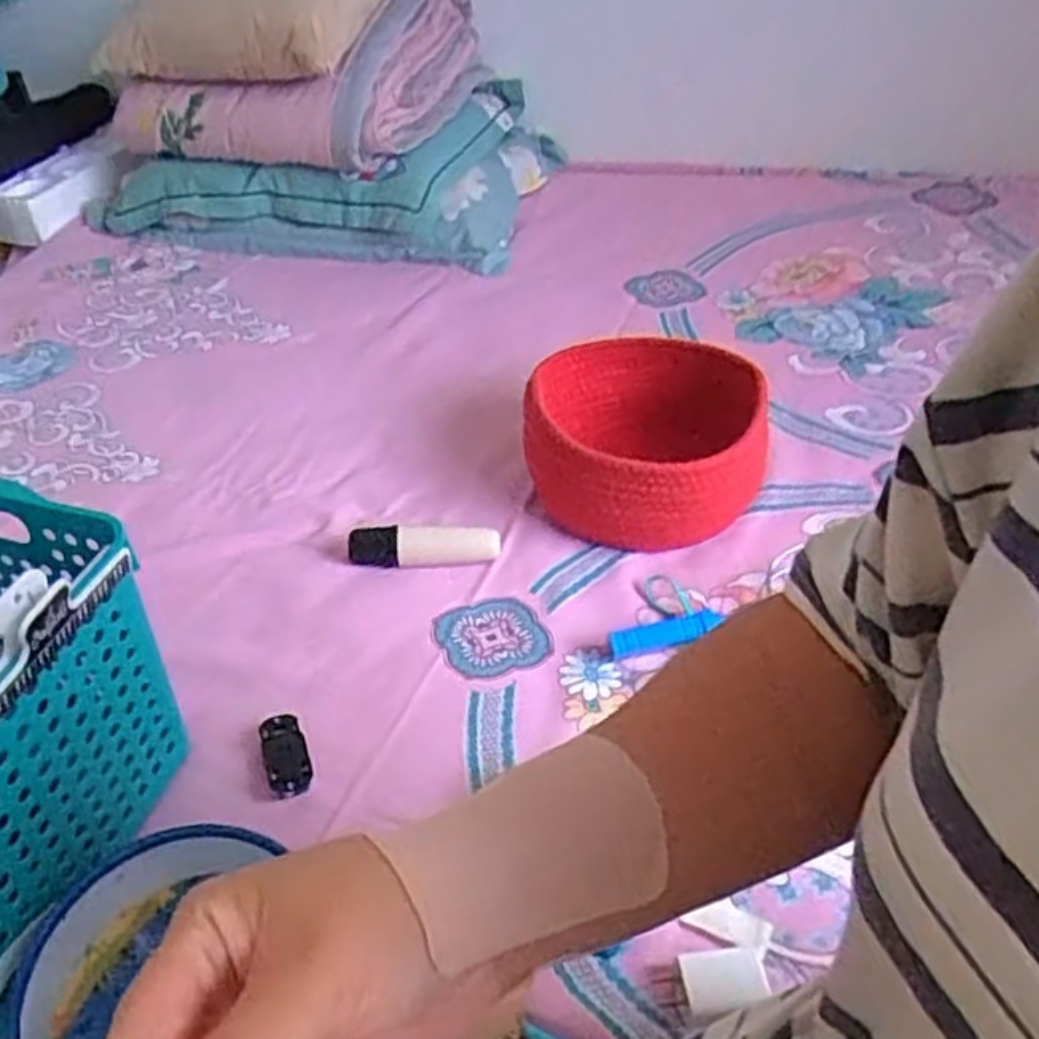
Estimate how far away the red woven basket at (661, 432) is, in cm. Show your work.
Endpoints: (521, 441), (770, 441)
Real size ≈ 22.3 cm
Size in the image = 770 - 521 = 249 px
Focal length ≈ 940 px
Depth = focal length * real size / size in the image = 940 * 22.3 / 249 = 84.2 cm
